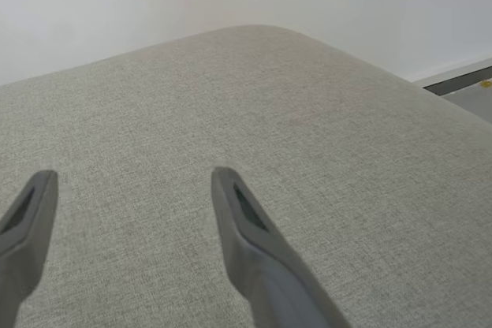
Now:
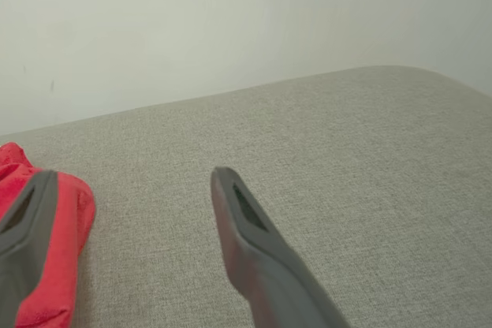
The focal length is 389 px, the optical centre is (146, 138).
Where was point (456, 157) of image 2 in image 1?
[291, 107]
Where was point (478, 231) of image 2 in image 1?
[302, 177]
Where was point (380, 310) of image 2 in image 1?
[200, 273]
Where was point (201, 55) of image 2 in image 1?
[67, 26]
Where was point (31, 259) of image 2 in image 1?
on the gripper
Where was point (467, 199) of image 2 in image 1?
[296, 147]
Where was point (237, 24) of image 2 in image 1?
out of view
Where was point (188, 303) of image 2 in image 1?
out of view
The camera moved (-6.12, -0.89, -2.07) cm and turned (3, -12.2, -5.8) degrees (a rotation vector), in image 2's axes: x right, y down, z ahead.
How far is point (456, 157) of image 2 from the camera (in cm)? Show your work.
Same point in image 1: (291, 107)
Lens distortion: too large to triangulate
Estimated depth ~ 28.2 cm
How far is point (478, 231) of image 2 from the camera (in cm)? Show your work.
Same point in image 1: (302, 177)
Lens distortion: too large to triangulate
Estimated depth ~ 22.1 cm
